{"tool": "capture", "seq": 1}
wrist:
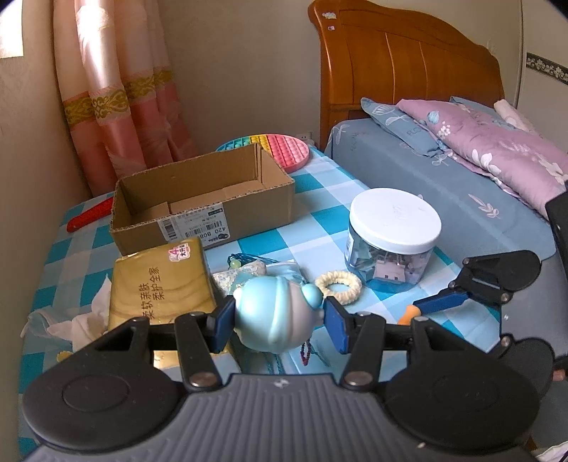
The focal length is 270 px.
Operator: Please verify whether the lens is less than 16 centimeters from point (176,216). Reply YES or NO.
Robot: NO
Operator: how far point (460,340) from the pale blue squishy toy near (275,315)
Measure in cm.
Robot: 8.5 centimeters
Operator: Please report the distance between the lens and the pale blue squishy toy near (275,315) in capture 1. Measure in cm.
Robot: 12.7 centimeters
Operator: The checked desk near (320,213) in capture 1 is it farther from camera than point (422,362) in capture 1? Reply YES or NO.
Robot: YES
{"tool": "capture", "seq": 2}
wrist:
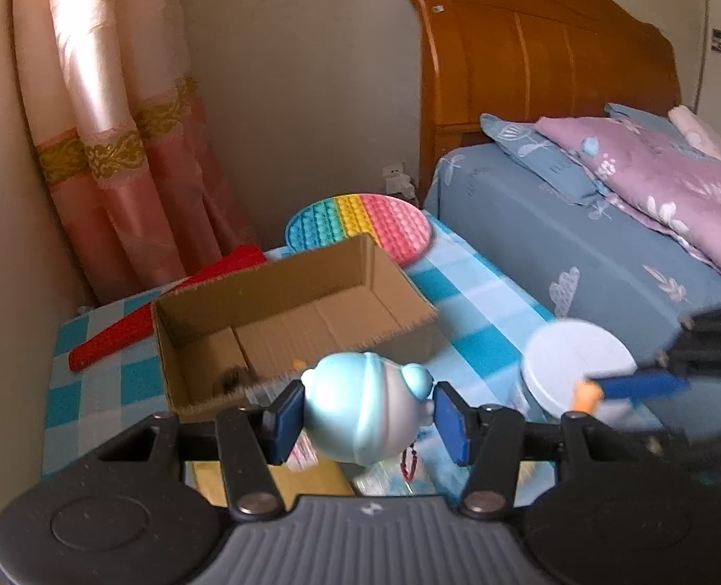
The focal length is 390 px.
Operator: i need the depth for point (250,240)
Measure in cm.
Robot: 108.4 centimeters
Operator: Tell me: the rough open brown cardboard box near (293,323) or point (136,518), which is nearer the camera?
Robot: point (136,518)
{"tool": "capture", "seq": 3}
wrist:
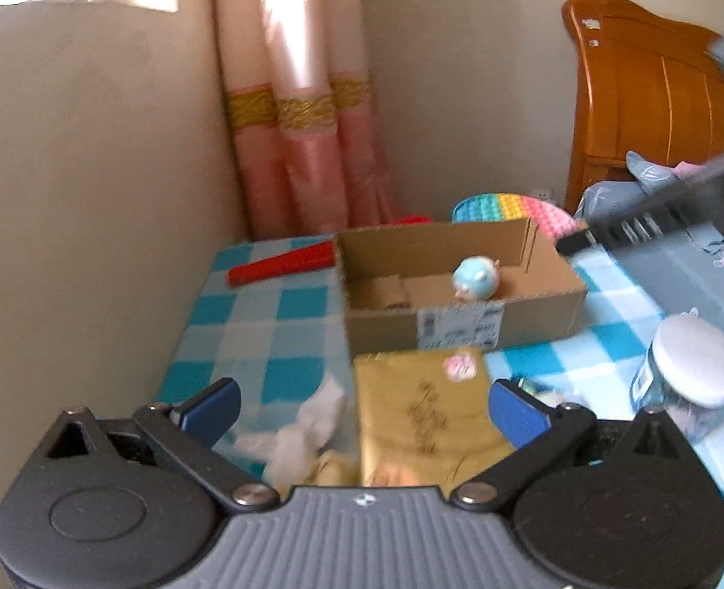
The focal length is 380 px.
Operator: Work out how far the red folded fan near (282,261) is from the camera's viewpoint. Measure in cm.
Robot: 46.6 centimeters
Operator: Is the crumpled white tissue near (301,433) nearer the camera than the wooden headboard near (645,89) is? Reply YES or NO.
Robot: YES
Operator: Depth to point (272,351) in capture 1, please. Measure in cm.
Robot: 13.2 centimeters
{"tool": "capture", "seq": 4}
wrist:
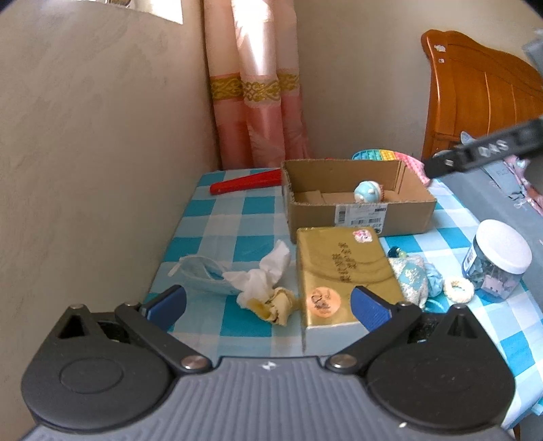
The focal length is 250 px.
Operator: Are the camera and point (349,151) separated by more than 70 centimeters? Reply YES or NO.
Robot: YES
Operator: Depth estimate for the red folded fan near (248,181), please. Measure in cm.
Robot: 48.4 centimeters
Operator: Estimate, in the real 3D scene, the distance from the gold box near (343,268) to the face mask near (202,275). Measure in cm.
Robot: 15.5 centimeters
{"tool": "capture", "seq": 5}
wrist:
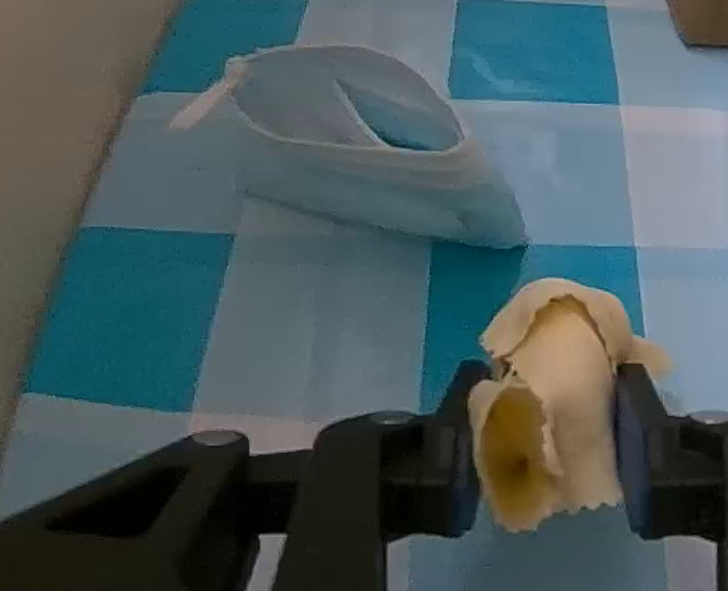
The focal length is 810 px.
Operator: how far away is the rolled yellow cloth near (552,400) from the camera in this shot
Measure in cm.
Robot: 13.4 centimeters
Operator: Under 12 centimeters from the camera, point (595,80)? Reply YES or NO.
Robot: NO
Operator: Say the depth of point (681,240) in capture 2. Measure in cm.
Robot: 64.0 centimeters
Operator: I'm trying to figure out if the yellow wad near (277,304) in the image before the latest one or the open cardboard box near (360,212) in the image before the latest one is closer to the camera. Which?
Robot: the yellow wad
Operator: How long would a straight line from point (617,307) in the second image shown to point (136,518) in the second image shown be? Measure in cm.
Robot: 78.5 centimeters
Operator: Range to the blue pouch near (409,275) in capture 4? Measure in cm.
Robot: 23.1 centimeters
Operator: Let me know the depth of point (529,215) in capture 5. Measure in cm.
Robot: 21.4 centimeters
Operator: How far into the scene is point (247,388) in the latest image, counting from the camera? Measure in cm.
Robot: 19.4 centimeters
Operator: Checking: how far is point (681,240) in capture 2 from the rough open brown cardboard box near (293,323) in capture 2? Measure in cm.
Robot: 83.7 centimeters
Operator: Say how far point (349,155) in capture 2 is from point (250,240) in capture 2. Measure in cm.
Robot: 41.0 centimeters
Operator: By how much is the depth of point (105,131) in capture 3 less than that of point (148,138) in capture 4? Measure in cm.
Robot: 6.0 centimeters
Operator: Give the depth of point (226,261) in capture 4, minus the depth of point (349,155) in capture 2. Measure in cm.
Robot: -84.0 centimeters
